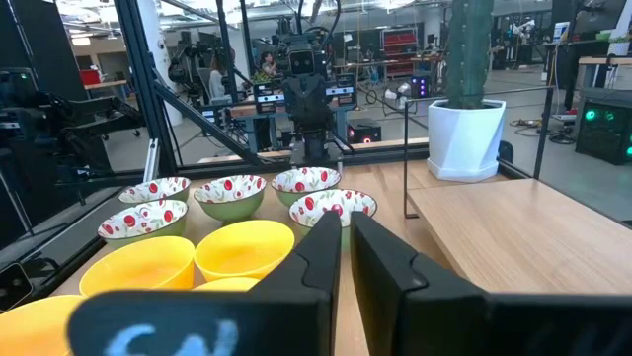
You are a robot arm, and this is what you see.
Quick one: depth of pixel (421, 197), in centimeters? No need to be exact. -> 51cm.
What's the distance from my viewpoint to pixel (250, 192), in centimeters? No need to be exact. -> 63cm.
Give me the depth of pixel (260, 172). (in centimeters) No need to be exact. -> 85cm.
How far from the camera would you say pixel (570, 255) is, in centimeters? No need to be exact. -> 34cm.
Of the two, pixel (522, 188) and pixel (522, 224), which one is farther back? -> Pixel (522, 188).
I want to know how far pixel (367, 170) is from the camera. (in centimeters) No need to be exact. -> 77cm.
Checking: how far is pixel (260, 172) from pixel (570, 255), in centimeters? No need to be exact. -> 67cm.
